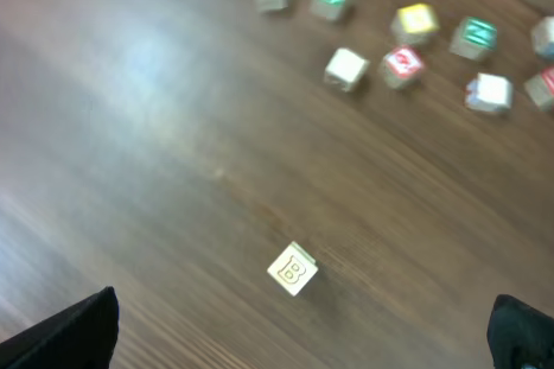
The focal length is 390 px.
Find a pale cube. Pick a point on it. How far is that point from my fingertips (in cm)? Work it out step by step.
Where the fingertips would meet: at (302, 313), depth ~ 9.5 cm
Pale cube: at (490, 89), depth ~ 40.6 cm
Ahead = object depth - fingertip depth = 40.6 - 9.5 = 31.1 cm
Right of the fingertips ~ 19.8 cm
Down from the fingertips ~ -12.2 cm
Total distance = sqrt(ahead**2 + right**2 + down**2) = sqrt(31.1**2 + 19.8**2 + (-12.2)**2) = 38.8 cm
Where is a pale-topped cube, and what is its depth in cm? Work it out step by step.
Pixel: (292, 269)
Edges: (280, 283), (307, 254)
Span in pixels = sqrt((307 - 280)**2 + (283 - 254)**2) = 40 px
Real span ~ 3.8 cm
Distance = focal length * real span / span in pixels = 390 * 3.8 / 40 = 37.0 cm
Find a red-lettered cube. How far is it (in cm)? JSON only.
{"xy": [553, 90], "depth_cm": 41.0}
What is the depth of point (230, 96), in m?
0.423
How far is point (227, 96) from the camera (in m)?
0.423
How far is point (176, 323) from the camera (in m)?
0.384
